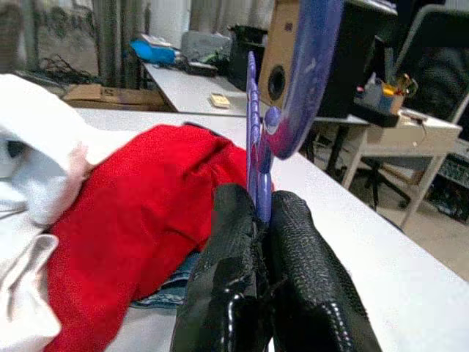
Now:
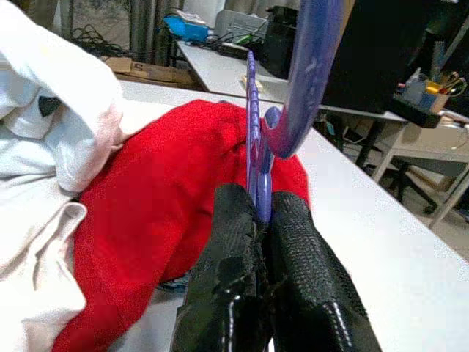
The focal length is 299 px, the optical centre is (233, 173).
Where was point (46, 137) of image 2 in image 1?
[13, 176]
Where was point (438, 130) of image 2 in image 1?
[398, 128]
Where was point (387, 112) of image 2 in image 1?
[350, 116]
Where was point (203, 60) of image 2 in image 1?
[171, 81]
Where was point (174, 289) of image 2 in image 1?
[148, 306]
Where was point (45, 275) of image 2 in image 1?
[20, 306]
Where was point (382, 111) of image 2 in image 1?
[346, 115]
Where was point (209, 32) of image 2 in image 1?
[176, 53]
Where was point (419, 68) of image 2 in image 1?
[374, 73]
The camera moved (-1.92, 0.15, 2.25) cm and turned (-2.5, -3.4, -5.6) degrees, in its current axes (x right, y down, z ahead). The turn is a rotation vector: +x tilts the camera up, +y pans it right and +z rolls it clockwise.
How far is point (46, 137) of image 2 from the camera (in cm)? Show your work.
In image 1: (13, 176)
Lens distortion: small
Without the rotation = (13, 176) rotated by (2.5, 3.4, 5.6) degrees = (40, 143)
Parallax in x = 40 - 46 = -6 px, too small to triangulate
Depth ≈ 24.8 cm
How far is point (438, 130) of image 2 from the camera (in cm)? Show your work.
In image 1: (398, 128)
Lens distortion: small
Without the rotation = (398, 128) rotated by (2.5, 3.4, 5.6) degrees = (428, 131)
Parallax in x = 428 - 438 = -10 px
Pixels from centre = 428 - 233 = 195 px
Depth = (focal length × move right - pixels from centre × move ahead) / parallax = (299 × (-1.92) - 195 × 2.25) / (-10) = (-574.08 - 438.75) / (-10) = -1012.83 / (-10) = 101.3 cm
